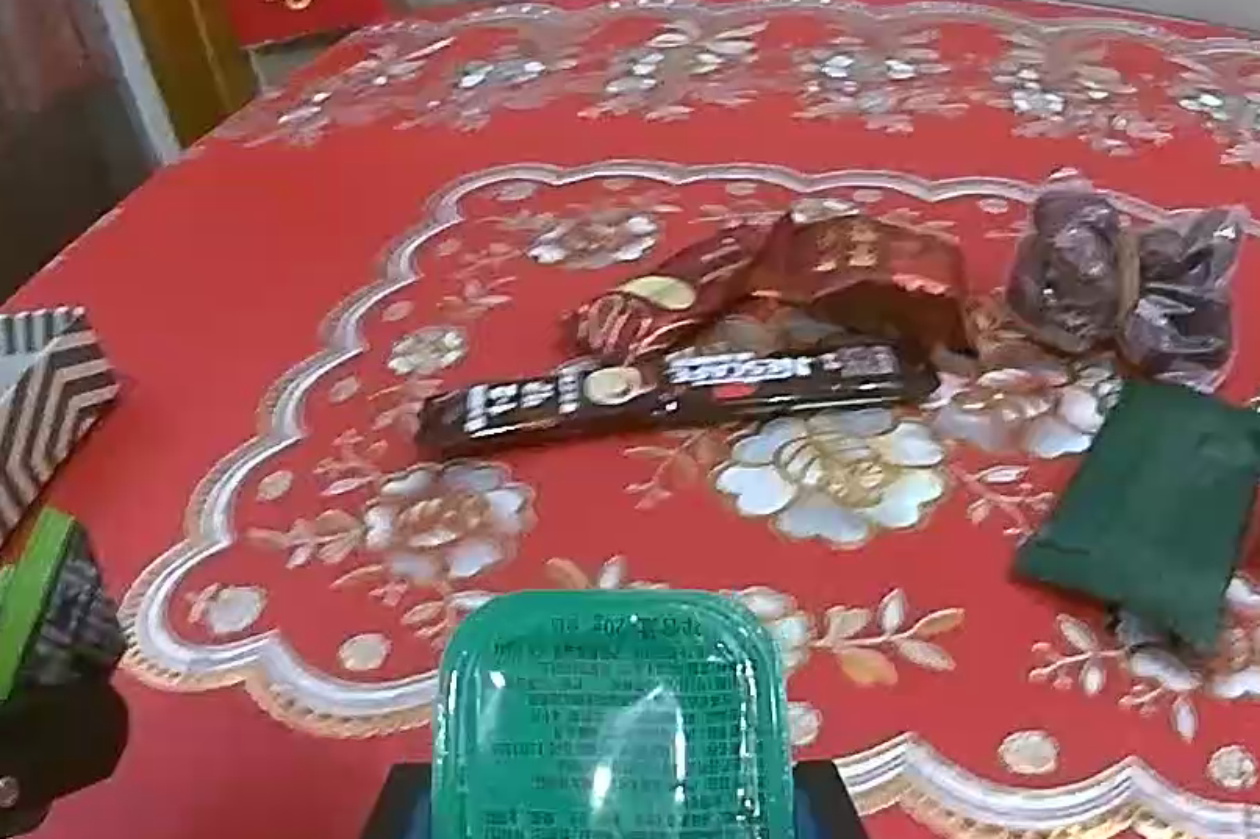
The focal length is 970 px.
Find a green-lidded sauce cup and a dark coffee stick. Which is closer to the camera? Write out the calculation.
Green-lidded sauce cup: at (612, 805), depth ≈ 10.9 cm
Dark coffee stick: at (674, 394), depth ≈ 26.4 cm
Compare the depths: 10.9 < 26.4
Answer: green-lidded sauce cup
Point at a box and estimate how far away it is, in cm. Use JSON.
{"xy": [33, 438], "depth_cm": 28.4}
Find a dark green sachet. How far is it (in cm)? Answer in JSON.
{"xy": [1151, 508], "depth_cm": 21.1}
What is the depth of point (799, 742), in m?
0.19
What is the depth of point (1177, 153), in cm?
35.6
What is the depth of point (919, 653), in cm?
20.5
